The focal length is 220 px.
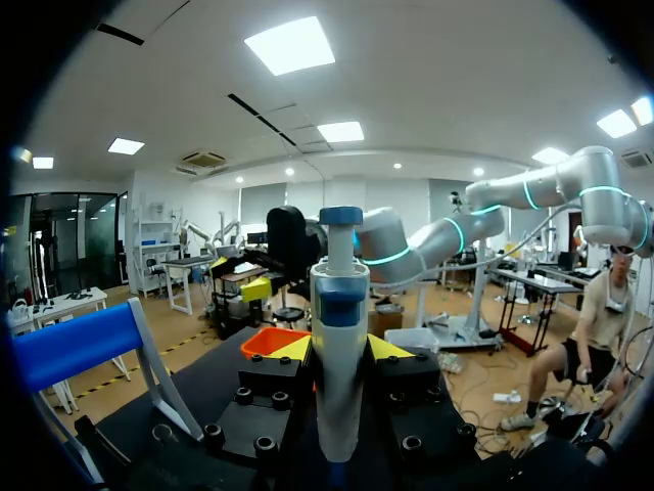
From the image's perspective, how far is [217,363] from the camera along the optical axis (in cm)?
49.8

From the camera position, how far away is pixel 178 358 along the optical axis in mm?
1463

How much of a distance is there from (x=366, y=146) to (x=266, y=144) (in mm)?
1722

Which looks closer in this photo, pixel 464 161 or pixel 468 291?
pixel 464 161

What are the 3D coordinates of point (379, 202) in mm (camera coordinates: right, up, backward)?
(1014, 1300, -5066)

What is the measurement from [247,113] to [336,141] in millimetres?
1606

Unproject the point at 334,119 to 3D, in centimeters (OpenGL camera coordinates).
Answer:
(-3.9, 179.6, -244.7)

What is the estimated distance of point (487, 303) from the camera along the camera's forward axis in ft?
9.972

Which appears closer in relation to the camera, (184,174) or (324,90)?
(324,90)

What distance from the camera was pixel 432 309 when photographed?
9.824 ft

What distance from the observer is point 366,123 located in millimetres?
2552

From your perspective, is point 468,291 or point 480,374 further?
point 468,291

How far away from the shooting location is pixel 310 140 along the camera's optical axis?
3154mm

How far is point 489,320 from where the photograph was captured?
7.846ft

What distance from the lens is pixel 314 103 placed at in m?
2.041

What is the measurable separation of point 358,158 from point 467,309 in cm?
325.2

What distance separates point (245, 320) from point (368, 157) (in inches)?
132.46
